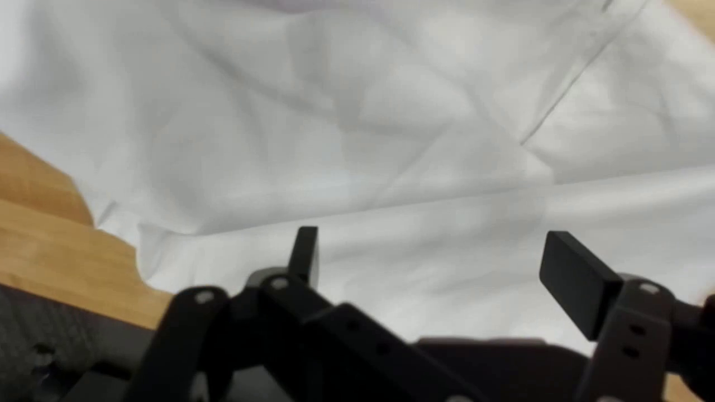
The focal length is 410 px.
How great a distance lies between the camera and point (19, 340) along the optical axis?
1.916 m

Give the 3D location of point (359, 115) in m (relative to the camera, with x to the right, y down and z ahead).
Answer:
(0.000, -0.048, 0.227)

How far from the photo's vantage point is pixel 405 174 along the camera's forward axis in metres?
0.240

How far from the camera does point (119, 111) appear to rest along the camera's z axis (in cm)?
25.2

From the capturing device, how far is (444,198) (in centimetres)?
24.4

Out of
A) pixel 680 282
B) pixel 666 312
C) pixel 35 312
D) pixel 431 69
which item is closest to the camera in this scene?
pixel 666 312

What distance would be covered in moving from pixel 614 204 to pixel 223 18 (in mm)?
234

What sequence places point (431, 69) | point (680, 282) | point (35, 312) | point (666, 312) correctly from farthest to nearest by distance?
point (35, 312)
point (680, 282)
point (431, 69)
point (666, 312)

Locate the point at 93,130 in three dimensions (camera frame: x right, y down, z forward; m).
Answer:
(-0.169, -0.046, 0.262)

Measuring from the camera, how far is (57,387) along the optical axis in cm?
205.8

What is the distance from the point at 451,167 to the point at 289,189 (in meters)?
0.101

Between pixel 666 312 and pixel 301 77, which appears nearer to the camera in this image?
pixel 666 312

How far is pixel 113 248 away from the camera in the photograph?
0.313 meters

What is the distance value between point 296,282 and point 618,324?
7.9 centimetres

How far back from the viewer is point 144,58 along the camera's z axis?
0.762 feet

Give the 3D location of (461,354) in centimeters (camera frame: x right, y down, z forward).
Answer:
(2.3, 3.4, 9.0)

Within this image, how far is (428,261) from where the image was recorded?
0.877 ft

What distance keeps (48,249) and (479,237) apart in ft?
1.080

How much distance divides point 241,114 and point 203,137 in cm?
3.1

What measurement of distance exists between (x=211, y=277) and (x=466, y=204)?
0.194m

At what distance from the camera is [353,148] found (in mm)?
238

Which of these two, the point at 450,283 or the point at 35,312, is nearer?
the point at 450,283
